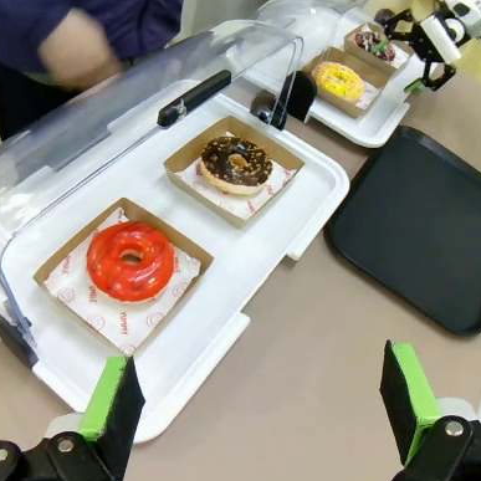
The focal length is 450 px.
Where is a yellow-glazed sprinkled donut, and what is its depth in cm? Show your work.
Position in the image: (334, 77)
Opposite edges: (314, 67), (362, 91)
Size in the image = √((362 − 314)² + (91 − 67)²) = 54 px
Real size ≈ 9.4 cm
Depth = focal length × real size / size in the image = 450 × 9.4 / 54 = 78.3 cm
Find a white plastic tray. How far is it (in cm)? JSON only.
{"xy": [178, 359], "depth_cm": 44.0}
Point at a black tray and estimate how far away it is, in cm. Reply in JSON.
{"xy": [420, 223], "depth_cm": 62.2}
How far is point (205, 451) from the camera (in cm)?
39.3
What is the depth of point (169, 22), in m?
0.730
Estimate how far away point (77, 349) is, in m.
0.422
